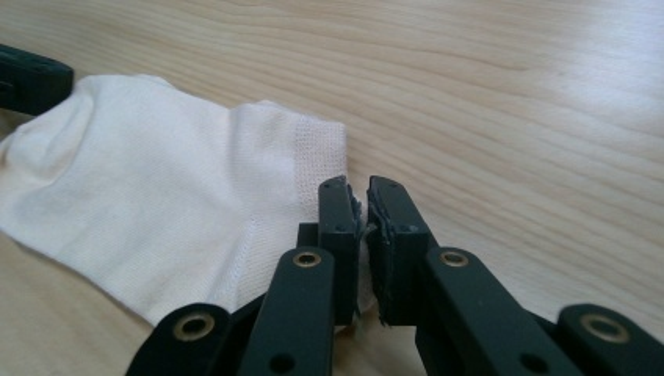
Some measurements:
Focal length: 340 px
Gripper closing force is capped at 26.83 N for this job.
Input: So how far away from us is the spot at pixel <30, 321> in this picture (meters)? Answer in a sentence.
Output: The spot at pixel <30, 321> sits 0.120 m from the camera.
Input: Find the distance between the spot at pixel <588, 83> and the camera. Use meters. Answer in a sentence.
Output: The depth of the spot at pixel <588, 83> is 0.138 m.
Input: Seen from the camera, which is farther off, the ribbed cuff located at <318, 159> or the spot at pixel <50, 270>? Answer in a sentence.
Output: Of the ribbed cuff located at <318, 159> and the spot at pixel <50, 270>, the more remote from the camera is the spot at pixel <50, 270>.
Input: Where along the depth axis is the spot at pixel <506, 216>, counting from the camera (meters)? Answer in a sentence.
Output: The spot at pixel <506, 216> lies at roughly 0.114 m from the camera.
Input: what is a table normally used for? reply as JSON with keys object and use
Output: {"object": "table", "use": "holding things on a flat surface for work or meals"}
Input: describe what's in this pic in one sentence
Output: A black robot gripper is at the edge of a white piece of knit fabric, possibly a sock, lying on a light wood-grain table, with part of another black gripper or tool at the left edge.
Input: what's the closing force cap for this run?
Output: The closing force cap is 26.83 N.
